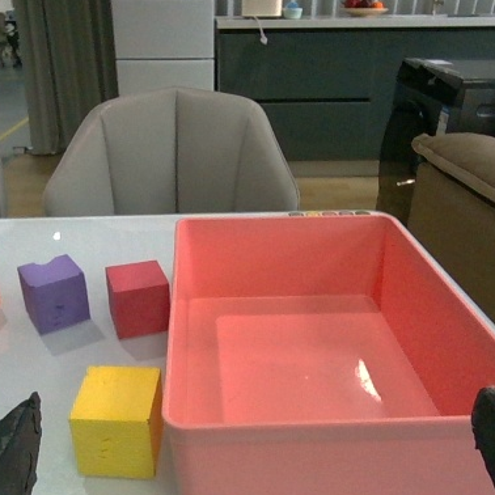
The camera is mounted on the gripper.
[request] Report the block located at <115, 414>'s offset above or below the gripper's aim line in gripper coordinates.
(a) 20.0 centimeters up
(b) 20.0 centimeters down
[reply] (b)
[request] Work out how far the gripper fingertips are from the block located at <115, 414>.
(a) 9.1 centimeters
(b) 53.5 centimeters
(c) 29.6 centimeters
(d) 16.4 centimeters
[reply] (c)
